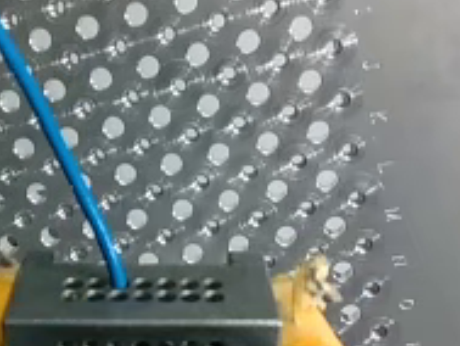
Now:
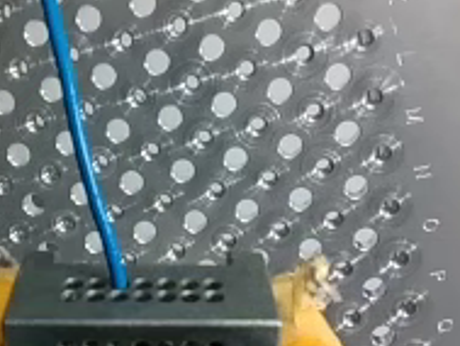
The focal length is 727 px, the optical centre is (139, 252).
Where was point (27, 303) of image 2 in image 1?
on the gripper
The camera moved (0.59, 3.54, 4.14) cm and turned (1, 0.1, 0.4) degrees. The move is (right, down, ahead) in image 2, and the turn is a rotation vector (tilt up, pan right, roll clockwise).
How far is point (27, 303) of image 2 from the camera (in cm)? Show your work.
In image 1: it moves with the camera, so can't triangulate
Depth ≈ 12.1 cm
